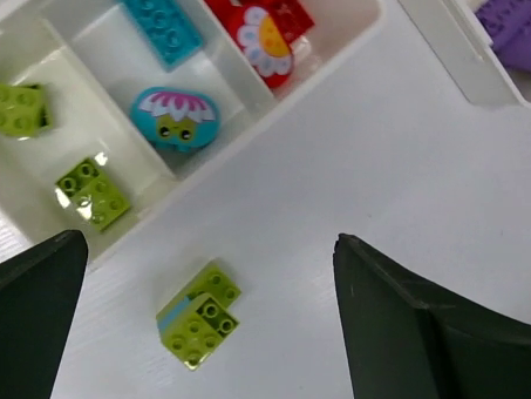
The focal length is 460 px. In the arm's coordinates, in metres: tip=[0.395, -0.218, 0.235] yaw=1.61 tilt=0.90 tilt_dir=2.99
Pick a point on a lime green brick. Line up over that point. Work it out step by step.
Lime green brick: at (204, 323)
Going straight down, the gripper lands at: (163, 218)
Offset right in the picture ≈ 0.032 m
Offset up in the picture ≈ -0.075 m
Picture right, in the arm's axes = (cos(yaw), sin(yaw)) = (cos(1.61), sin(1.61)) = (-0.039, 0.999)
Picture up, in the arm's axes = (-sin(yaw), cos(yaw)) = (-0.999, -0.039)
Move = offset right * picture right + offset up * picture up = 0.032 * (-0.039, 0.999) + (-0.075) * (-0.999, -0.039) = (0.074, 0.035) m
New position = tip + move = (0.395, -0.218) + (0.074, 0.035) = (0.469, -0.183) m
Distance to move = sqrt(0.074^2 + 0.035^2) = 0.082 m
Already lined up (within 0.02 m)? 0.082 >= 0.02, so no
